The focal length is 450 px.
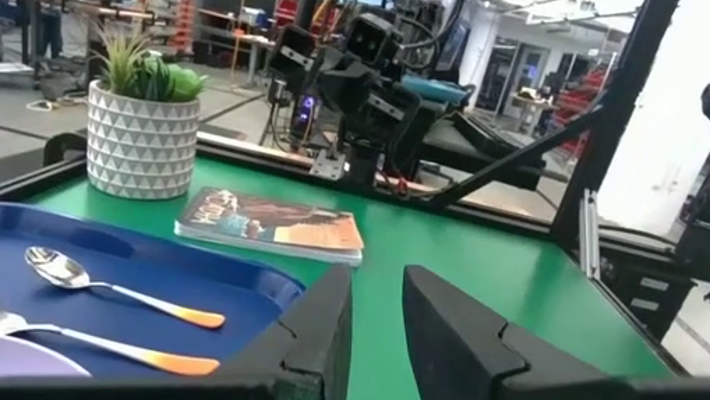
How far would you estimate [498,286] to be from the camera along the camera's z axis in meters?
0.779

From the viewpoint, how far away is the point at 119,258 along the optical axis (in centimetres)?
53.0

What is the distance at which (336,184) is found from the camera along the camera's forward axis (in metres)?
1.050

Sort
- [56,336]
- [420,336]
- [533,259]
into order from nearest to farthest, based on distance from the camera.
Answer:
[420,336] < [56,336] < [533,259]

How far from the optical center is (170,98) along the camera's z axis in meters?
0.672

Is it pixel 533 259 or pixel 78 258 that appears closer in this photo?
pixel 78 258

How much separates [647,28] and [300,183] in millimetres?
811

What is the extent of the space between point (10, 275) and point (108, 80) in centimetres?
31.9

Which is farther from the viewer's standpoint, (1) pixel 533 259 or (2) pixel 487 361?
(1) pixel 533 259

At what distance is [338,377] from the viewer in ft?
0.224

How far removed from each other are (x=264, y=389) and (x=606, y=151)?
1171 mm

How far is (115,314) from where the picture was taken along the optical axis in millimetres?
436

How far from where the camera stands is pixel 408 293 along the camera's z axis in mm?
98

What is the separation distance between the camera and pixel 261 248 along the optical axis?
66.6 cm

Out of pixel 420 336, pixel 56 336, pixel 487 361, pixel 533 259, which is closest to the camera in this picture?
pixel 487 361

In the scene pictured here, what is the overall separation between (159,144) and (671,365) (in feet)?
2.693

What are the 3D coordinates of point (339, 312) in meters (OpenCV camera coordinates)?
(-0.003, 0.020, 0.078)

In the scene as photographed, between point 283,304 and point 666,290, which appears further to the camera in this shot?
point 666,290

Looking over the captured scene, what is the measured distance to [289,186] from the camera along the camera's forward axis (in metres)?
0.996

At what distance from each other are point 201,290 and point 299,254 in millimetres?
194

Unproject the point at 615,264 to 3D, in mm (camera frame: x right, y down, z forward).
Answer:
(648, 160, 1138)

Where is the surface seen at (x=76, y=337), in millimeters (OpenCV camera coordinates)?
(-244, 121, 381)

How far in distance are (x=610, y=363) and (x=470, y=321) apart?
0.670 metres
